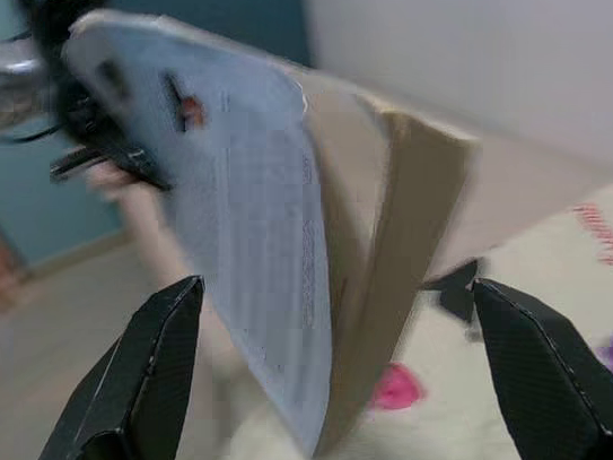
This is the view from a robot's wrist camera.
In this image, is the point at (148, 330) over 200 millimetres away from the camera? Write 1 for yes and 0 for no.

0

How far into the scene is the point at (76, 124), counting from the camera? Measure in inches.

10.8 inches

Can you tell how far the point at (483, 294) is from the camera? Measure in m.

0.111 metres

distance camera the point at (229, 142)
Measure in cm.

18.8 centimetres

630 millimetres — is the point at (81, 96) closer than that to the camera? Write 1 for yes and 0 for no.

1

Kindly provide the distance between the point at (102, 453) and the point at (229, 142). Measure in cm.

14.0 centimetres

